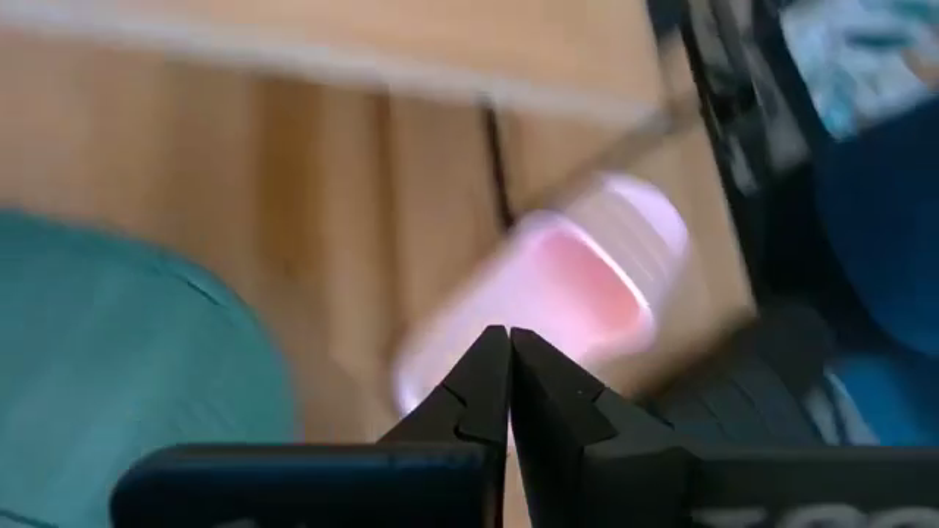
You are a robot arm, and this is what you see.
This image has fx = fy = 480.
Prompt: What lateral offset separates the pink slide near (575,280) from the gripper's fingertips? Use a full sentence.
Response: The side offset from the fingertips to the pink slide near (575,280) works out to 0.058 m to the right.

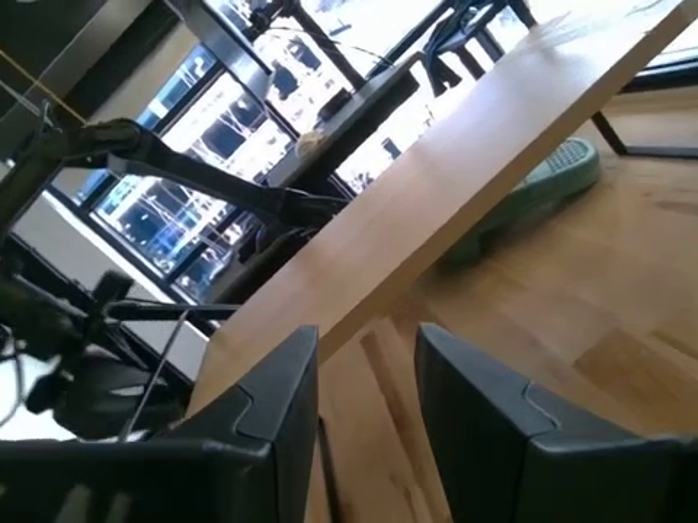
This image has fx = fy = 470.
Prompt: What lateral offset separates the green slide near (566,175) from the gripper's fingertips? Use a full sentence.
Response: The side offset from the fingertips to the green slide near (566,175) works out to 0.212 m to the right.

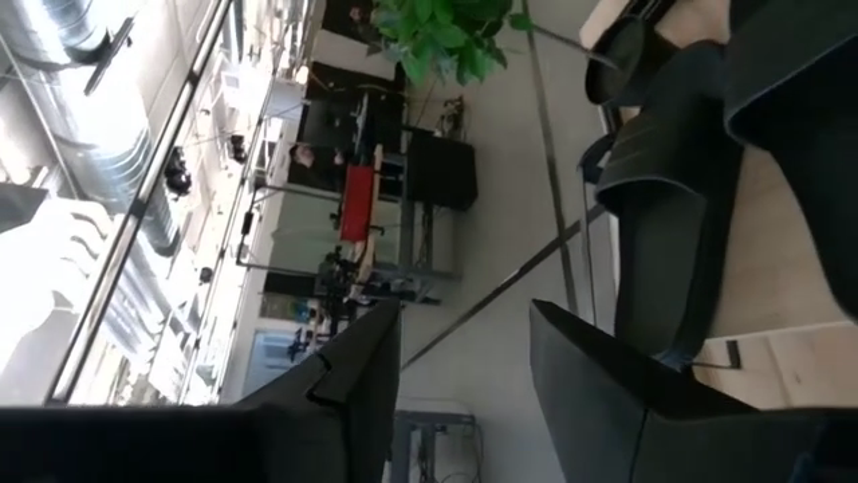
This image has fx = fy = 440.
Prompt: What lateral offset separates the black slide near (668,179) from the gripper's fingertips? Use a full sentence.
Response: The side offset from the fingertips to the black slide near (668,179) works out to 0.163 m to the right.

